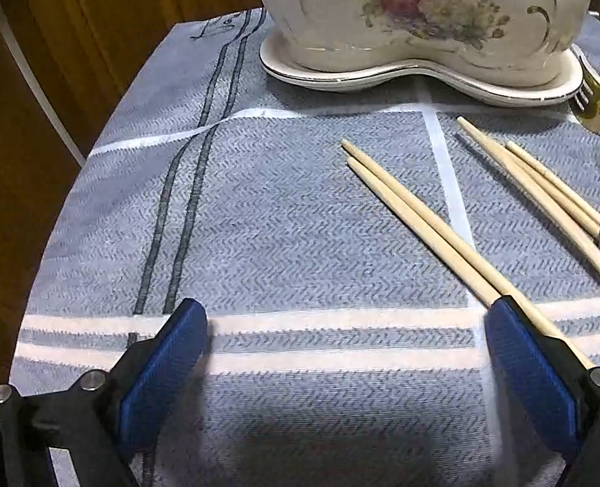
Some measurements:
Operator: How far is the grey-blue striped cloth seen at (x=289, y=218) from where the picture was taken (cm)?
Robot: 15.3 cm.
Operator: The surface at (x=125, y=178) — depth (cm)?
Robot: 18.7 cm.
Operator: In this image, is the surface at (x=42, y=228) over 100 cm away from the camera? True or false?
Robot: False.
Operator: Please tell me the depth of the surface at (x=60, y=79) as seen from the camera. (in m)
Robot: 0.468 m.
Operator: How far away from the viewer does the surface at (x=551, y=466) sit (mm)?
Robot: 80 mm.
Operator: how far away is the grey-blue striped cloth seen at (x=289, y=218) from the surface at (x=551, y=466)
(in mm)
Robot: 136 mm.
